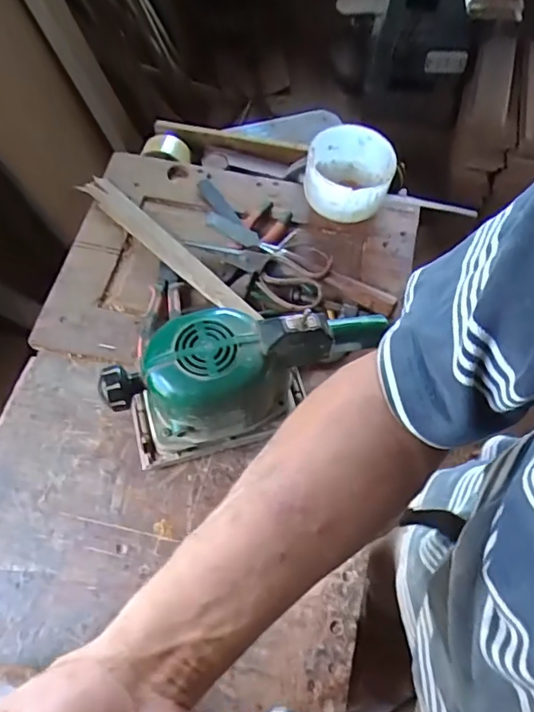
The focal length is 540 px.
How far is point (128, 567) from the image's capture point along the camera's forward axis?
23.87 inches

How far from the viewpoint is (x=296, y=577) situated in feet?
1.00

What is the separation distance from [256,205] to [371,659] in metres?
0.77

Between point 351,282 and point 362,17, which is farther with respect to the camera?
point 362,17

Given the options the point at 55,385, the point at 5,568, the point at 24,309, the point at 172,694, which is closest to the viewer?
the point at 172,694

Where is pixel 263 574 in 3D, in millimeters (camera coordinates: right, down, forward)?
(-2, 120, 297)

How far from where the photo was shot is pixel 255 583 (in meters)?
0.29

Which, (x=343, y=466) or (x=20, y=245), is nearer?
(x=343, y=466)

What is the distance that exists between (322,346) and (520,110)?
145.4cm

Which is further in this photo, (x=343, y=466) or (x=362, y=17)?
(x=362, y=17)

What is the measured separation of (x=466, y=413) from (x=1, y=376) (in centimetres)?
133.0

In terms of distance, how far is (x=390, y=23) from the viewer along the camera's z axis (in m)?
1.86

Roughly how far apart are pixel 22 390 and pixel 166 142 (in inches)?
18.19

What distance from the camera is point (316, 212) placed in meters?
0.80

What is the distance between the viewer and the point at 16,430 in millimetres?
678

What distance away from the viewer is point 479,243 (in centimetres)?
34.2

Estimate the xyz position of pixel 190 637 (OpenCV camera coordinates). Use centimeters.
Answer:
(-4.0, 14.5, 28.1)

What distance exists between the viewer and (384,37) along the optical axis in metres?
1.94

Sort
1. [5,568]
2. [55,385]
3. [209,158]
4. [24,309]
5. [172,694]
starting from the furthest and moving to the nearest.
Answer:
1. [24,309]
2. [209,158]
3. [55,385]
4. [5,568]
5. [172,694]

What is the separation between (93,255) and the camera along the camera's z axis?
2.556 feet

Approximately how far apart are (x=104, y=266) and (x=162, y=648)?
593 mm

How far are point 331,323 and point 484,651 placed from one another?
346mm

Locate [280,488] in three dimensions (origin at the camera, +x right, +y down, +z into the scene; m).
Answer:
(0.008, 0.076, 0.313)
